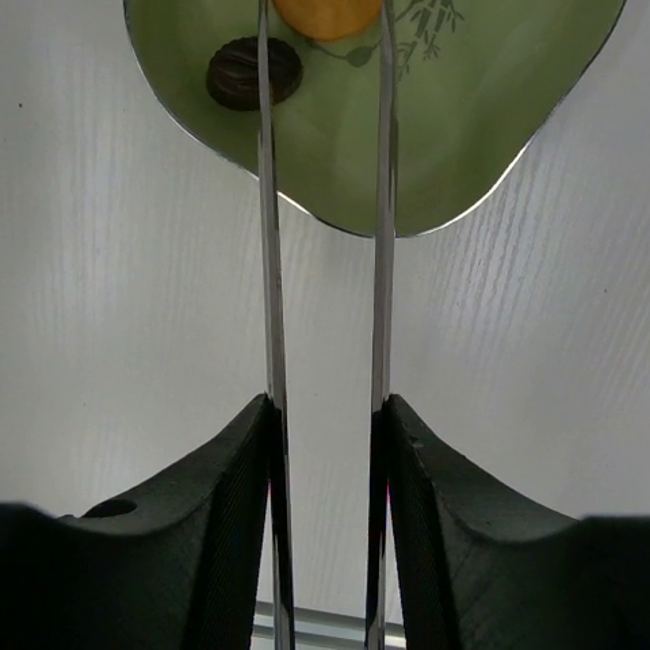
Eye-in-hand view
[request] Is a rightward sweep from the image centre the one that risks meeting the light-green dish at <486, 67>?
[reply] yes
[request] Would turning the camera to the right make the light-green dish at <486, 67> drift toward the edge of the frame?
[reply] no
